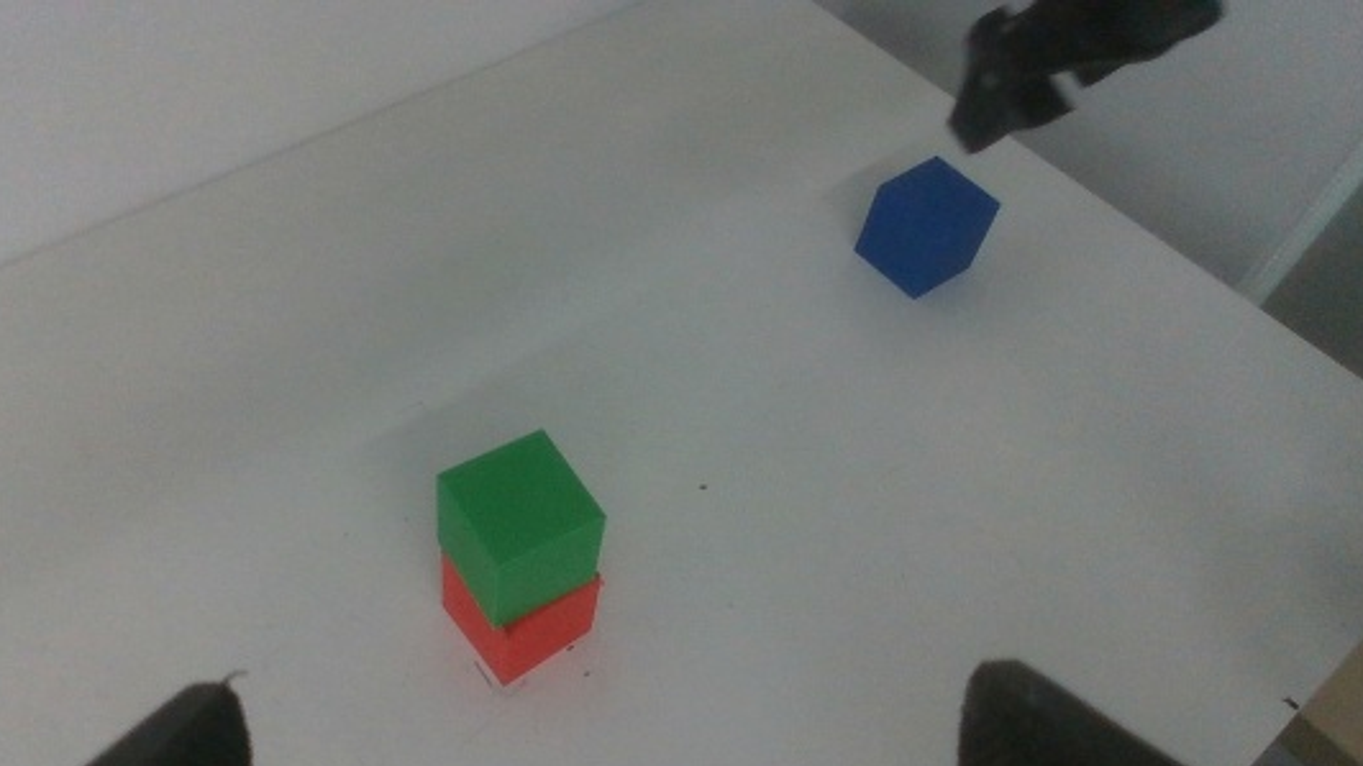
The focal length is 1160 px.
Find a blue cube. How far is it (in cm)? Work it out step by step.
Pixel: (926, 224)
Opposite edges: (885, 275), (965, 175)
Size in pixels = sqrt((965 - 885)^2 + (275 - 175)^2) = 128 px
Actual size: about 7.0 cm
Distance = focal length * actual size / size in pixels = 1160 * 7.0 / 128 = 63.4 cm
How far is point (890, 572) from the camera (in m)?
0.584
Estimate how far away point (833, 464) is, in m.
0.620
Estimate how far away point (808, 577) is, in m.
0.578
